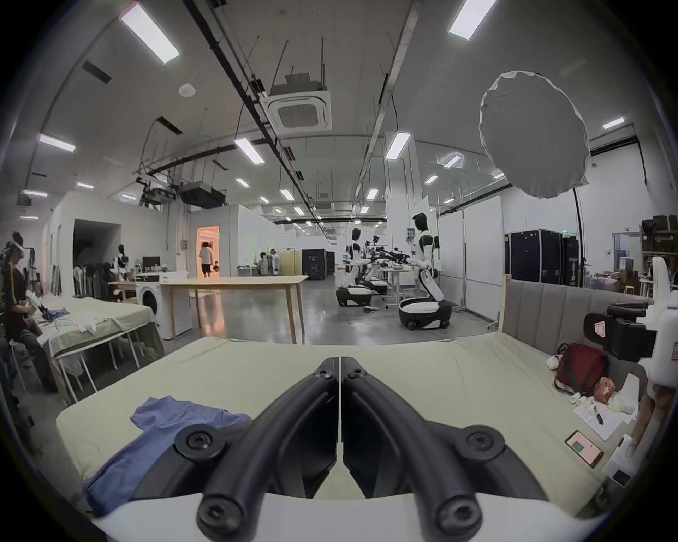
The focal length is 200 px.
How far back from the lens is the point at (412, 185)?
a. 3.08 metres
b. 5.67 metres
b
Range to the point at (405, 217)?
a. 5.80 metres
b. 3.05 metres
a
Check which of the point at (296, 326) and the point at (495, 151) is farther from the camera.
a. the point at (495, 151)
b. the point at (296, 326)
b
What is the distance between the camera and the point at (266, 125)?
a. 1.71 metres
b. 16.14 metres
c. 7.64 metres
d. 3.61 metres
d
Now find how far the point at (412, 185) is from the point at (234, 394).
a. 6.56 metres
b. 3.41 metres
a
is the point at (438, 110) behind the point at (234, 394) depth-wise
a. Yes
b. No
a
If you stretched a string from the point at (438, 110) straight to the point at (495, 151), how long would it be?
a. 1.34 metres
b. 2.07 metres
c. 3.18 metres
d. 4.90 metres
d
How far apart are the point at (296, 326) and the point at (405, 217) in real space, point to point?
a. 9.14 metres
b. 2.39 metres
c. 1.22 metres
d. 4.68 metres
d
